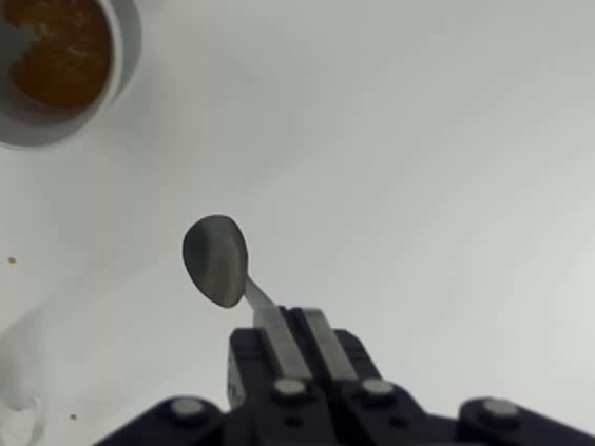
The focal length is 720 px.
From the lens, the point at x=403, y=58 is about 424 mm away.
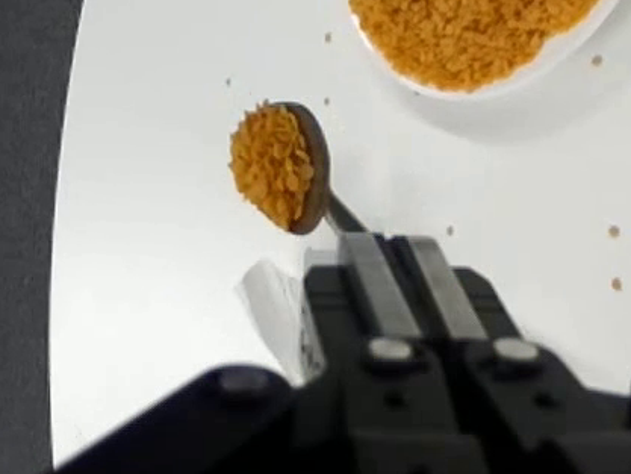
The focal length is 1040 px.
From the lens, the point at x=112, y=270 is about 759 mm away.
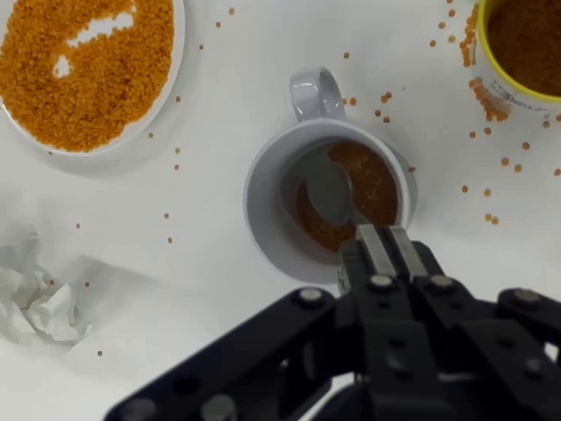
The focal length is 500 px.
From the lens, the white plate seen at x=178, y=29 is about 368 mm away.
